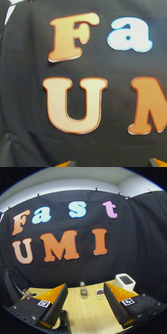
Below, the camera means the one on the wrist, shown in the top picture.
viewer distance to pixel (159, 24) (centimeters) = 55
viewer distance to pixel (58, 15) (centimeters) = 66
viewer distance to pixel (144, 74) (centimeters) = 55
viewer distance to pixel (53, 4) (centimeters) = 67
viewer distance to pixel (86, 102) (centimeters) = 62
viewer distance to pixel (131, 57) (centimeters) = 57
